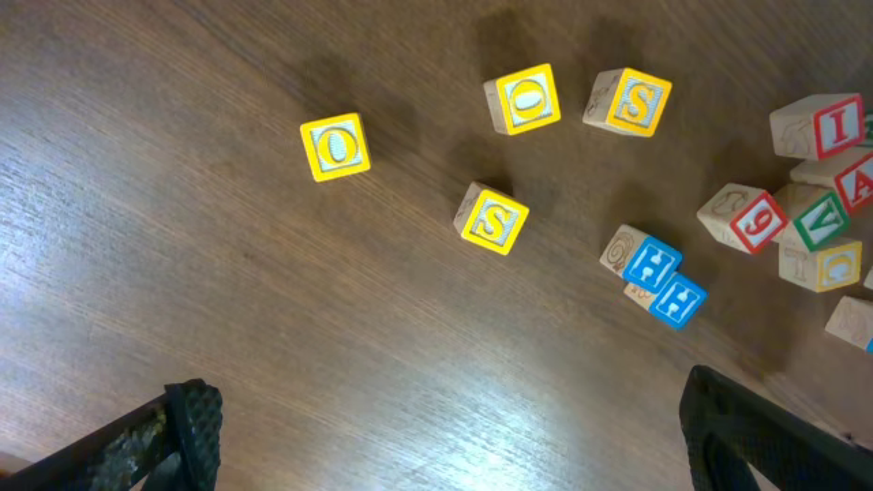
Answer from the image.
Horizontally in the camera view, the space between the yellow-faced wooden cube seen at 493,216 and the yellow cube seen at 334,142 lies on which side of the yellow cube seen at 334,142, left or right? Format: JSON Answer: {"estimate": "right"}
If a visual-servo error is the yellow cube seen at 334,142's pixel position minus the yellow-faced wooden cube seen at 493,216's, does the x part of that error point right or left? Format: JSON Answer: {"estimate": "left"}
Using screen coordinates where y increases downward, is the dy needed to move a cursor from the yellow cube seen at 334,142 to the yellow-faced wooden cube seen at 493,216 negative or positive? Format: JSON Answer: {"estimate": "positive"}
